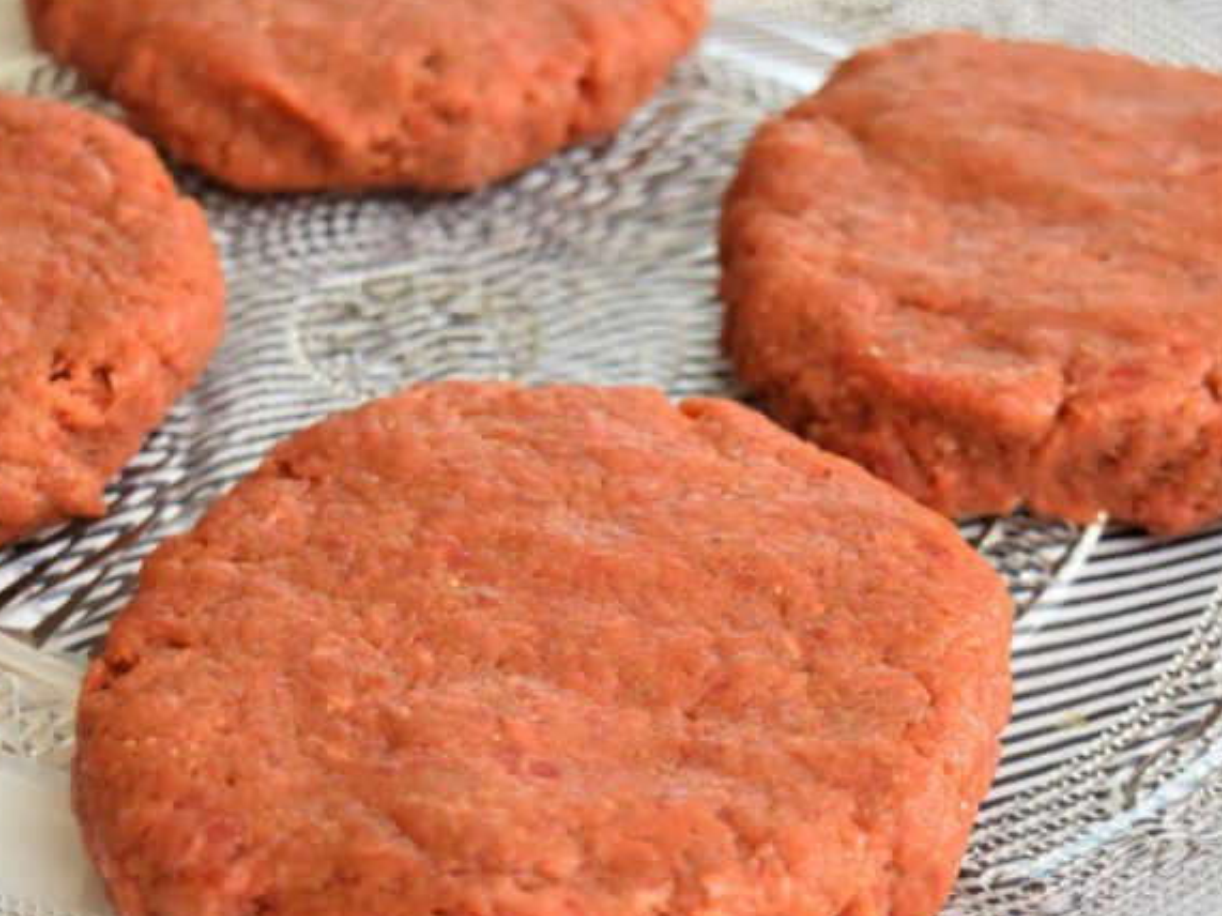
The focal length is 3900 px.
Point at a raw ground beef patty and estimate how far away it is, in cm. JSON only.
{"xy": [538, 720], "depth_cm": 46.7}
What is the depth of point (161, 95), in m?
0.571
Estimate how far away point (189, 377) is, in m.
0.536
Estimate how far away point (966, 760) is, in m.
0.471
